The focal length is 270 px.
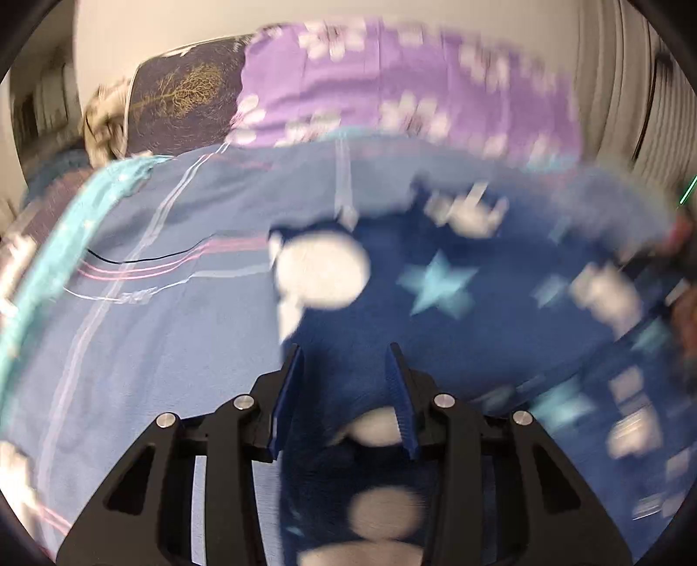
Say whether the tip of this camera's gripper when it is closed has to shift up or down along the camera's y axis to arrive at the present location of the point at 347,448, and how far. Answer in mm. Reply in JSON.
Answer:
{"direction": "down", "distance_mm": 41}

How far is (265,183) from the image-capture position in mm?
438

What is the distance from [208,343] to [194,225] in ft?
0.814

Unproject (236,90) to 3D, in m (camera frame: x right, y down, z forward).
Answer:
(-0.379, -0.672, 0.695)

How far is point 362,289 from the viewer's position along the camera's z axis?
176mm

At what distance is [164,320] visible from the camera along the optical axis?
206 millimetres

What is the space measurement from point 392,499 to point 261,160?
2.019 feet

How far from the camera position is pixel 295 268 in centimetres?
18.6

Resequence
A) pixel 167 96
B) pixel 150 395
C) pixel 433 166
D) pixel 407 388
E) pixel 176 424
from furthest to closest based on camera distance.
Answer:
pixel 167 96 > pixel 433 166 > pixel 150 395 > pixel 407 388 > pixel 176 424

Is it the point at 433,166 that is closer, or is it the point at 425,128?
the point at 433,166

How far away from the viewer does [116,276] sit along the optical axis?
0.267 m

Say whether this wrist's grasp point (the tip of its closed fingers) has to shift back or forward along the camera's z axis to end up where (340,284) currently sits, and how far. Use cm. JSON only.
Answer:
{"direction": "forward", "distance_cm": 4.8}

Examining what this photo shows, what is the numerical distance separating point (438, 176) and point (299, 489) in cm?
50.6

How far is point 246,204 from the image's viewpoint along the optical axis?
381 millimetres

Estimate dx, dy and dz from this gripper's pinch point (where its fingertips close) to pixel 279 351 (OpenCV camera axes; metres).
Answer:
(-0.046, 0.011, 0.047)

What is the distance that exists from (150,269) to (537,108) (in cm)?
135.3

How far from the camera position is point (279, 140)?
0.719 metres

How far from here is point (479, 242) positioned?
0.211m

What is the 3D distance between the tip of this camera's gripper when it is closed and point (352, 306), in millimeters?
43

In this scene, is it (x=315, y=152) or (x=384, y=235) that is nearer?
(x=384, y=235)

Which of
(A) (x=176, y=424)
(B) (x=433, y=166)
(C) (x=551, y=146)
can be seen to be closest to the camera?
(A) (x=176, y=424)

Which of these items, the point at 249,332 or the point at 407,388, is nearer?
the point at 407,388

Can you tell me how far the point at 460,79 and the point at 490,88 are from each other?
13.4 centimetres

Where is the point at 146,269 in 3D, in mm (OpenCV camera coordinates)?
(-263, -21, 284)

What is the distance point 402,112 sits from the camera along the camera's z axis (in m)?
0.742

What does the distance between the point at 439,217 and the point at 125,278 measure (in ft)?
1.253

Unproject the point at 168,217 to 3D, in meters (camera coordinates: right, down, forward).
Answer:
(-0.288, -0.109, 0.358)
